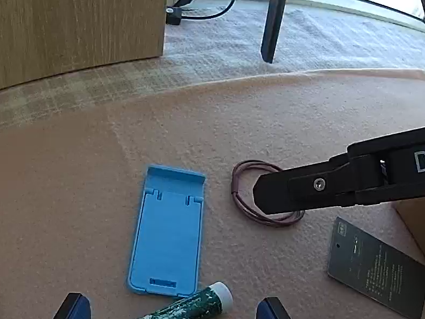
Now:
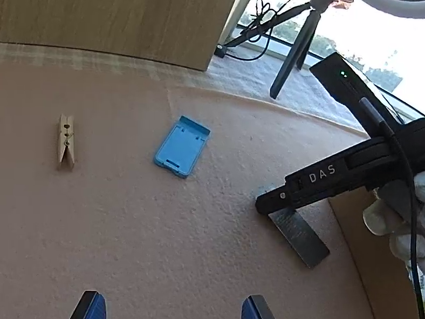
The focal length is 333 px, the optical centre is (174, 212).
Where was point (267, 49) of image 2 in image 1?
out of view
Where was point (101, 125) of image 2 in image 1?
[19, 251]
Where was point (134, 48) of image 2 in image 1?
[40, 67]
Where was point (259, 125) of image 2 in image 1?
[270, 121]
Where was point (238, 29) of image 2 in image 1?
out of view
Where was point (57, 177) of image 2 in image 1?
out of view
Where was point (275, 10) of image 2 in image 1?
out of view
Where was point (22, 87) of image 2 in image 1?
out of view
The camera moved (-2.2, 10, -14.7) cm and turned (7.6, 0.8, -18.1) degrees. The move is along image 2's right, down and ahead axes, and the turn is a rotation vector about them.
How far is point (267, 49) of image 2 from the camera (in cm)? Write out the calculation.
Match in image 1: out of view, so can't triangulate
Depth ~ 57.4 cm
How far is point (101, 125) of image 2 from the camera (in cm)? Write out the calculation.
Match in image 1: (19, 251)
Lens distortion: too large to triangulate
Depth ~ 31.2 cm
